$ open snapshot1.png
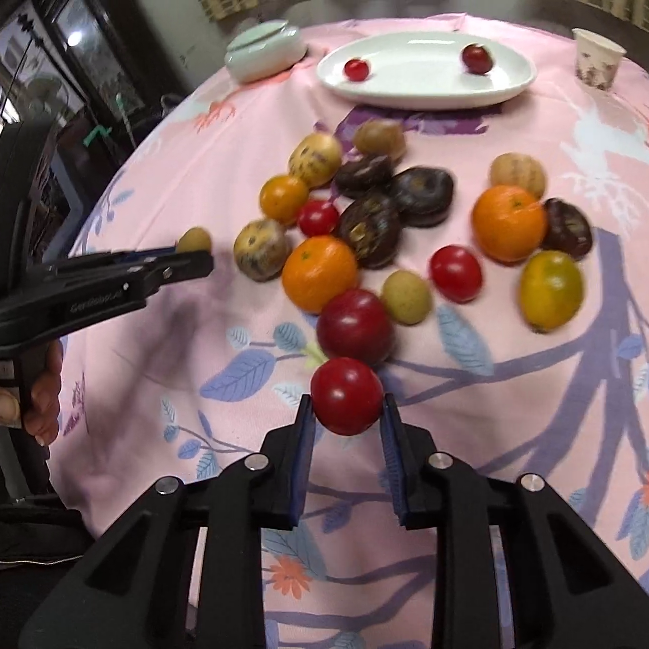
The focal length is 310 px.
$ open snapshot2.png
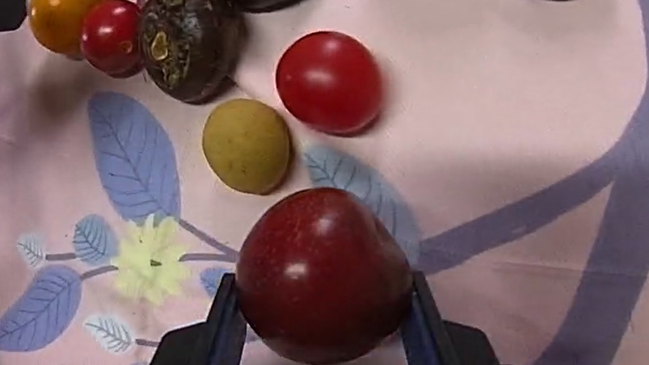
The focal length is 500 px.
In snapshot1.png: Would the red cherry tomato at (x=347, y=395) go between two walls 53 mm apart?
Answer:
Yes
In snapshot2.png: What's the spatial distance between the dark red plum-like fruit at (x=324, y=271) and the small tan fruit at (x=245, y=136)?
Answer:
57 mm
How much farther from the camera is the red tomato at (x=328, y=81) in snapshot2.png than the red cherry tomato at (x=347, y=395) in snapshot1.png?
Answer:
29 mm
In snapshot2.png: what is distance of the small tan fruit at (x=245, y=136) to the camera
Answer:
142 mm
